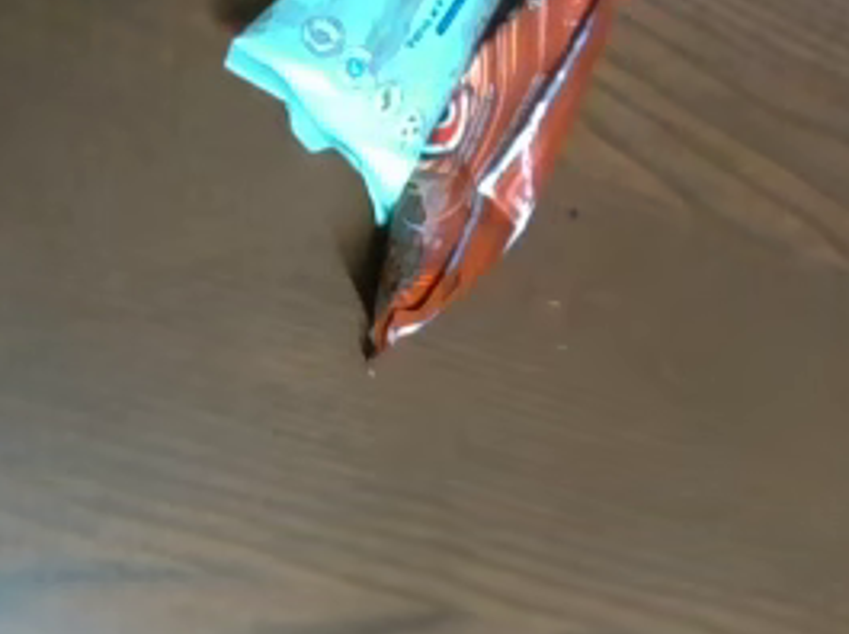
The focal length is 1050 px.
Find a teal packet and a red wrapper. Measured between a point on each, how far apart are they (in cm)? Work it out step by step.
Teal packet: pixel (360, 43), depth ≈ 33.6 cm
Red wrapper: pixel (459, 216), depth ≈ 36.4 cm
Gap in the image plane ≈ 6.2 cm
Depth gap = 36.4 - 33.6 = 2.8 cm
Straight-line distance = sqrt(gap in the image plane^2 + depth gap^2) = sqrt(6.2^2 + 2.8^2) = 6.8 cm
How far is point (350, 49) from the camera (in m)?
0.335
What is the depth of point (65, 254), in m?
0.346
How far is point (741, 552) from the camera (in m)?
0.465
